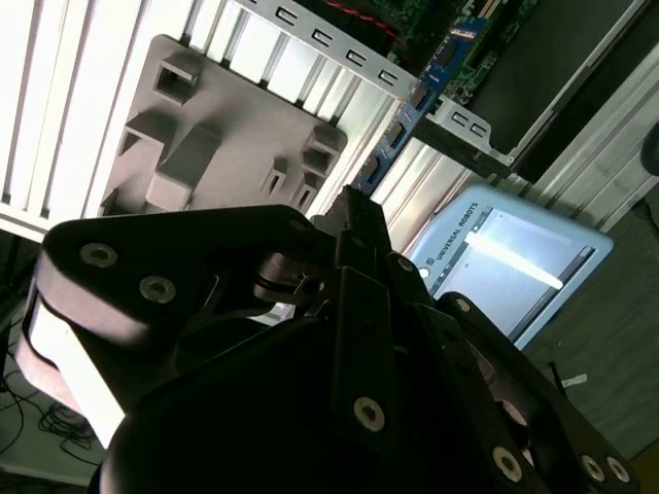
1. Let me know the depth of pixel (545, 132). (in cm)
around 26 cm
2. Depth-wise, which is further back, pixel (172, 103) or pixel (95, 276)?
pixel (172, 103)
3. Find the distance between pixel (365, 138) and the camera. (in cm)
around 43 cm
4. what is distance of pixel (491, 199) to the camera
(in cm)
around 44 cm
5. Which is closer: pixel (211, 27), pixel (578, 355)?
pixel (211, 27)
